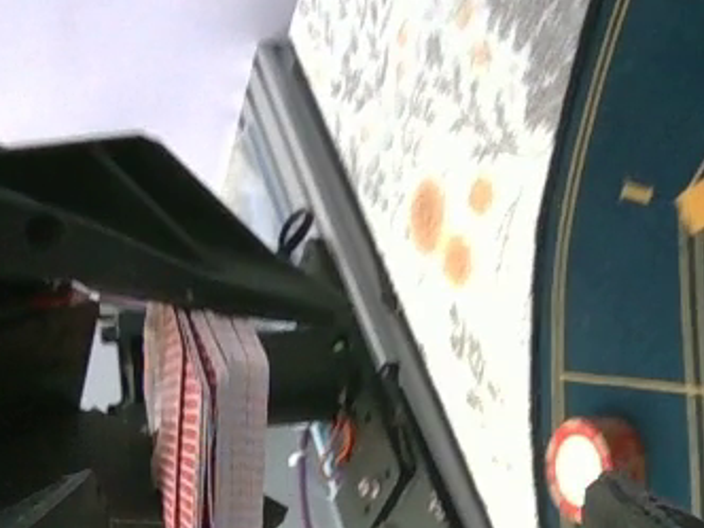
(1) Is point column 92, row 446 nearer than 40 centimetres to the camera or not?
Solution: Yep
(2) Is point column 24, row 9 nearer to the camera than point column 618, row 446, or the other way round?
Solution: Point column 618, row 446
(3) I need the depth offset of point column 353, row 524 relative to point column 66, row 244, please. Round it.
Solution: 37 centimetres
